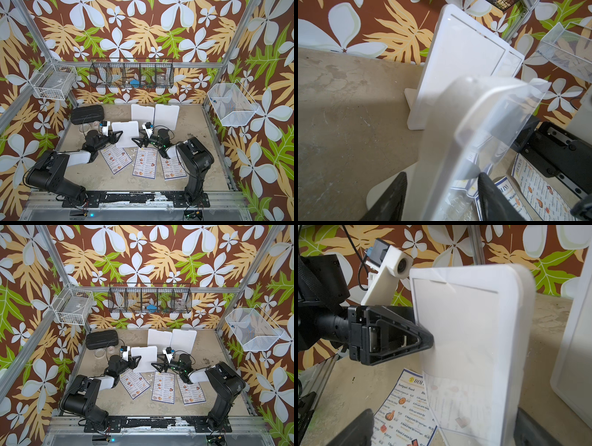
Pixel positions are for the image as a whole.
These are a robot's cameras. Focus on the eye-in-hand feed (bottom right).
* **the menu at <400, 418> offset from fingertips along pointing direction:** 5 inches
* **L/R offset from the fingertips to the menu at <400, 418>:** Left by 3 inches
